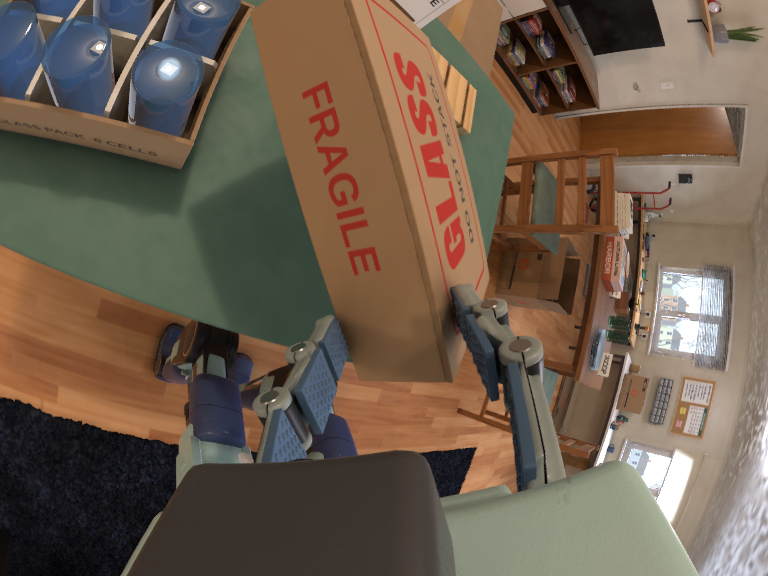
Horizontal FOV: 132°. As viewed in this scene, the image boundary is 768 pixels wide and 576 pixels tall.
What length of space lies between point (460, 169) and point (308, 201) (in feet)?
0.45

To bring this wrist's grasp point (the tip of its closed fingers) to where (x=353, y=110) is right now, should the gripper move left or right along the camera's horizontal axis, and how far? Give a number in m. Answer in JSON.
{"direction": "left", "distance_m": 0.021}

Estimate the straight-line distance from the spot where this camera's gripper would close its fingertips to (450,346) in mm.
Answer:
29

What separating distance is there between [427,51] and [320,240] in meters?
0.18

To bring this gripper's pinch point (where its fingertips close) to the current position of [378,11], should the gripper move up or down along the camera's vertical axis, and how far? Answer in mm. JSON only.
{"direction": "up", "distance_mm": 177}

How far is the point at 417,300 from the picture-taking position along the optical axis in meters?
0.16

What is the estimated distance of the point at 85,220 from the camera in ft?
0.67

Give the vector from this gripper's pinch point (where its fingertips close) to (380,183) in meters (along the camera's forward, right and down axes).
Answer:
(-0.025, -0.009, -0.072)

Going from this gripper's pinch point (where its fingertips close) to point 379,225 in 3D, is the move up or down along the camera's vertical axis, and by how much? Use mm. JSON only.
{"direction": "up", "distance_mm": 54}

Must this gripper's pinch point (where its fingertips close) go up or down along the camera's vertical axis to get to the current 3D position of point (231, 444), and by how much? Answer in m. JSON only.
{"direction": "down", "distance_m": 0.206}

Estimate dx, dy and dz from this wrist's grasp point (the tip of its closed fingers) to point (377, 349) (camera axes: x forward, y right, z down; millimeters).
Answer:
(13, -11, 10)

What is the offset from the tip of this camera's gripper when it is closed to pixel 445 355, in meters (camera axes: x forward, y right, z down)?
(-0.004, 0.024, 0.010)

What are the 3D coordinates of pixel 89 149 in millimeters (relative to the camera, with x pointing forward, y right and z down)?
(195, -262, -123)

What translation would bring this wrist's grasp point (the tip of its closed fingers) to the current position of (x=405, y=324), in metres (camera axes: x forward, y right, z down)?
(-0.001, 0.004, -0.006)

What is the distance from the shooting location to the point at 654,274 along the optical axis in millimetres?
3492

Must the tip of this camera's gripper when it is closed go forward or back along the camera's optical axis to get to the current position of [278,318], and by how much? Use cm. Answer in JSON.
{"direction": "forward", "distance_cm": 17.4}

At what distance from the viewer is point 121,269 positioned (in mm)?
232

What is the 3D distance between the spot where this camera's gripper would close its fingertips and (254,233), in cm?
21.8

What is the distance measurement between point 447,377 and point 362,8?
195mm

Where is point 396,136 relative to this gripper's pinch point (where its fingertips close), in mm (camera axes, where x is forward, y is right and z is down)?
(-33, -2, -92)
